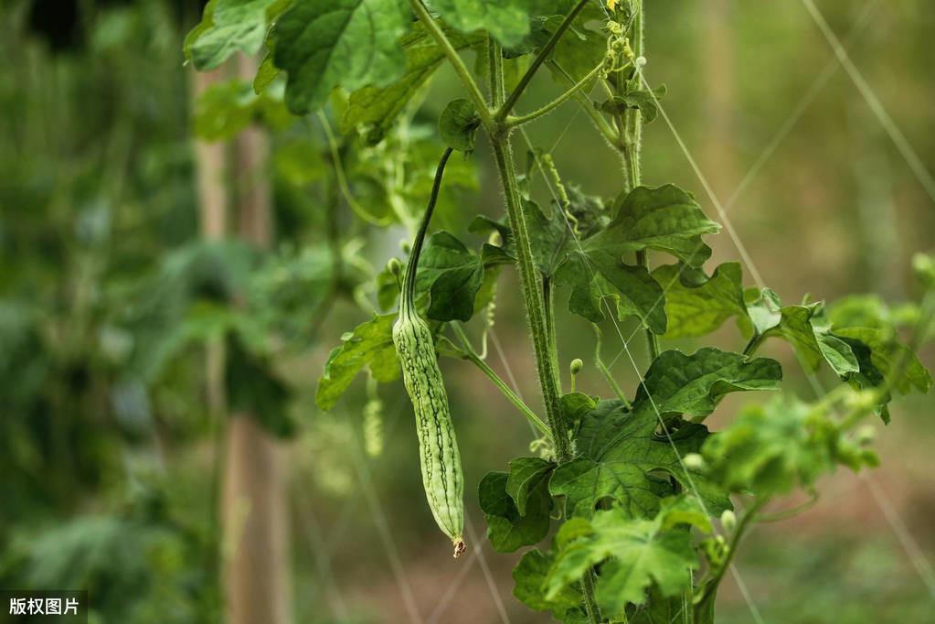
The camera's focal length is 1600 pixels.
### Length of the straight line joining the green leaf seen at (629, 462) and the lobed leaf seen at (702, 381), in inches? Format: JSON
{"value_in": 2.9}

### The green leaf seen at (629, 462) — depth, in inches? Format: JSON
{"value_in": 40.1}

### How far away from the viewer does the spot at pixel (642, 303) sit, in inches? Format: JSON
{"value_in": 41.4}

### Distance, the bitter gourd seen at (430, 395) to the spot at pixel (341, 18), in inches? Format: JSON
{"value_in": 10.0}

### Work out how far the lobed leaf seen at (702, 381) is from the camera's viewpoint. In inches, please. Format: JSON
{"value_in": 40.7}

